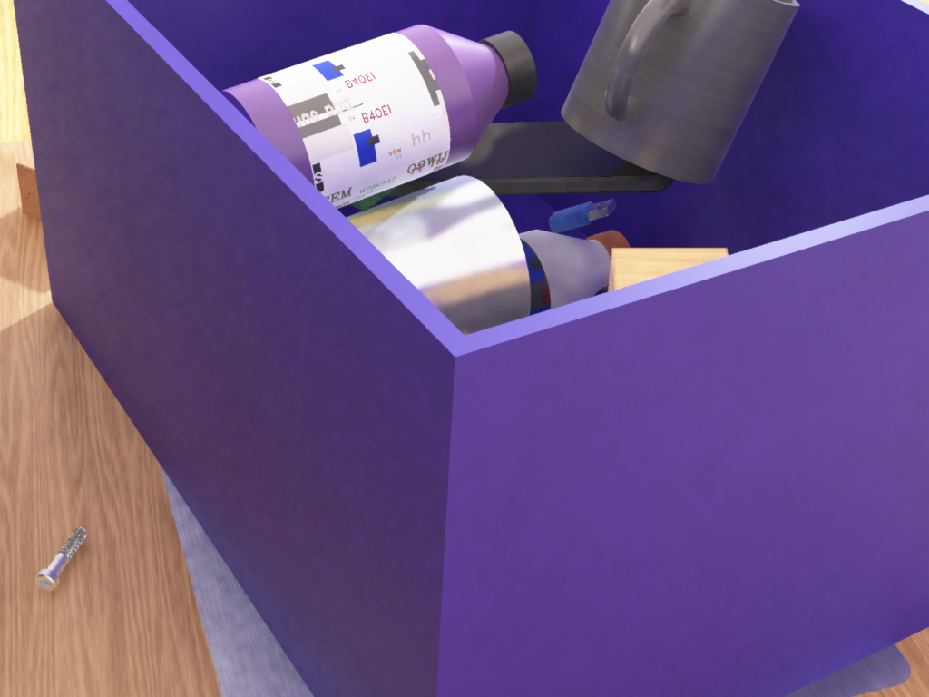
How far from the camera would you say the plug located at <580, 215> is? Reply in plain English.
Approximately 77.7 cm.
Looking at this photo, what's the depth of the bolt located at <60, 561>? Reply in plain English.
Looks like 63.7 cm.
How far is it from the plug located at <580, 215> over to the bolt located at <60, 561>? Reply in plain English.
roughly 31.1 cm
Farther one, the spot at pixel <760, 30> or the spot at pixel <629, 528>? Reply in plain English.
My answer is the spot at pixel <760, 30>.
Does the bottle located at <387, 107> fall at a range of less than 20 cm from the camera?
No
